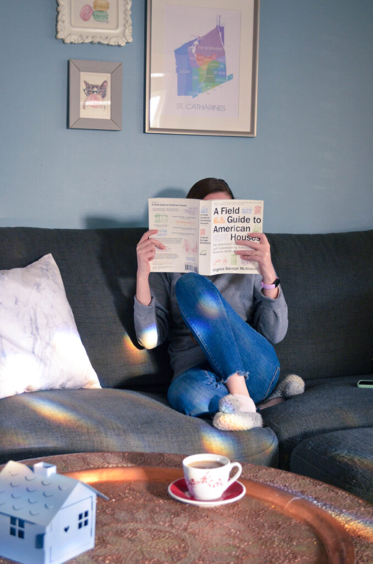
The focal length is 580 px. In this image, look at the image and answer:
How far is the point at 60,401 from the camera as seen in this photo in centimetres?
156

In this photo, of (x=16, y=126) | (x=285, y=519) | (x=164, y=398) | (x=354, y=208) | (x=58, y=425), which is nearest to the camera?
(x=285, y=519)

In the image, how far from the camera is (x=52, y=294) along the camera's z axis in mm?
1790

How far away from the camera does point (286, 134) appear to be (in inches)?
97.3

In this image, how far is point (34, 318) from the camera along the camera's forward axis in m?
1.69

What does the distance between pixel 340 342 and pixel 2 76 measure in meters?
1.58

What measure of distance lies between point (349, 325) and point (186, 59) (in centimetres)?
122

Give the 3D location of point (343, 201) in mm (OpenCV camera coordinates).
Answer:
(688, -352, 2564)

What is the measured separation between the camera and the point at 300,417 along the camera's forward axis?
1593 millimetres

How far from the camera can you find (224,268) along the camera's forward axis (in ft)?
5.93

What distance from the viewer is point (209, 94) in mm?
2363

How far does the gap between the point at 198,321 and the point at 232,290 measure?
317mm

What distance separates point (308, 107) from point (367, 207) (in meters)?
0.51

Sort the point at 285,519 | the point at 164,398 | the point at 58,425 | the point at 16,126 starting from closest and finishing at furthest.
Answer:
the point at 285,519 → the point at 58,425 → the point at 164,398 → the point at 16,126

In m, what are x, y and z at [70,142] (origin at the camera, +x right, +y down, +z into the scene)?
(-0.45, -0.54, 2.25)

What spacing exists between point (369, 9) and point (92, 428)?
2.14m

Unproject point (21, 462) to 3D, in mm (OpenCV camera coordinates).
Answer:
(-276, 303, 978)

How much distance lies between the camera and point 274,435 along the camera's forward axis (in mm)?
1545

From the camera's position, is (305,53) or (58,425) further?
(305,53)

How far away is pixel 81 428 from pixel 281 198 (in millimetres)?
1461

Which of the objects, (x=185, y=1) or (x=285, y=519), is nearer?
(x=285, y=519)

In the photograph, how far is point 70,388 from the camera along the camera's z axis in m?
1.76

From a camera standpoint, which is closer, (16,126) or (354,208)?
(16,126)
